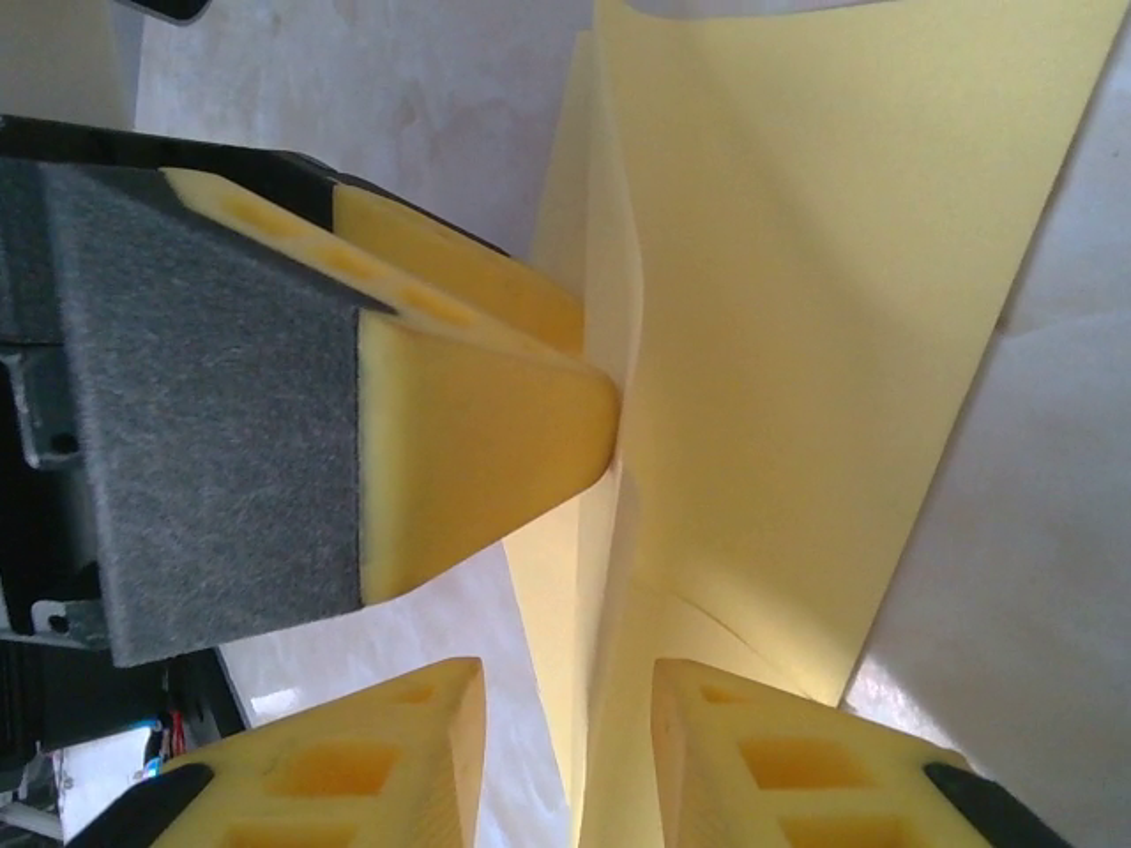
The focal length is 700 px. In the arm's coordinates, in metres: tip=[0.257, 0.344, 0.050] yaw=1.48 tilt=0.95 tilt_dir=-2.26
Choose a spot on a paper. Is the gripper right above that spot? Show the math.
Paper: at (819, 189)
Where the gripper would land: (738, 640)
Offset right in the image: about 0.016 m
Offset up in the image: about 0.073 m
Image right, in the arm's axes = (cos(yaw), sin(yaw)) = (cos(1.48), sin(1.48)) = (0.091, 0.996)
Image up, in the arm's axes = (-sin(yaw), cos(yaw)) = (-0.996, 0.091)
Move = offset right * image right + offset up * image up = 0.016 * (0.091, 0.996) + 0.073 * (-0.996, 0.091) = (-0.071, 0.023) m
Target = tip + move = (0.257, 0.344) + (-0.071, 0.023) = (0.186, 0.367) m
Distance to move = sqrt((-0.071)^2 + 0.023^2) = 0.075 m
Lined up (within 0.02 m)? 0.075 >= 0.02, so no
